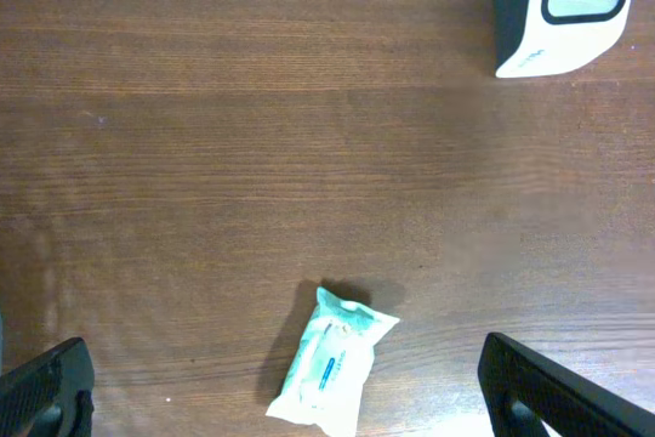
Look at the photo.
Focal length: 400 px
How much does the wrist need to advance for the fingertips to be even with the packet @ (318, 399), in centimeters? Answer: It's 17.1 cm.
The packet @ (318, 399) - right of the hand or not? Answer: yes
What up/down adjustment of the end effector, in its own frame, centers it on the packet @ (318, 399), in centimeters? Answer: Offset is 22.4 cm down.
